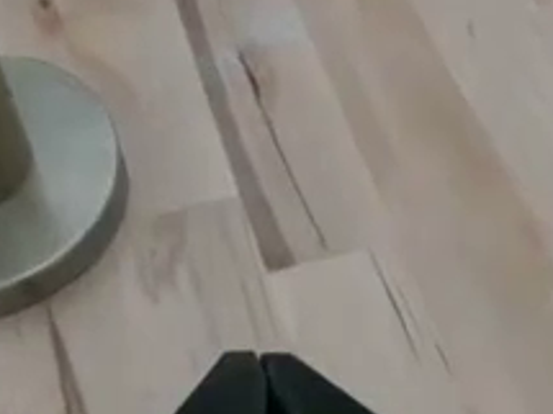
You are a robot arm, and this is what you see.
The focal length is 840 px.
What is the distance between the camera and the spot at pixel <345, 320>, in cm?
25.5 centimetres
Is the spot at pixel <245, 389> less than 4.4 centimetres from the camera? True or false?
False
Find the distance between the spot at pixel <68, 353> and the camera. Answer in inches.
9.7 inches
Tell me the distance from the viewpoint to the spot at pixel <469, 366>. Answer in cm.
24.8 centimetres
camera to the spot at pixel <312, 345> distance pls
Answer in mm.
250 millimetres
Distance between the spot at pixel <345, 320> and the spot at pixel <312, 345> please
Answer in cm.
1.3 centimetres
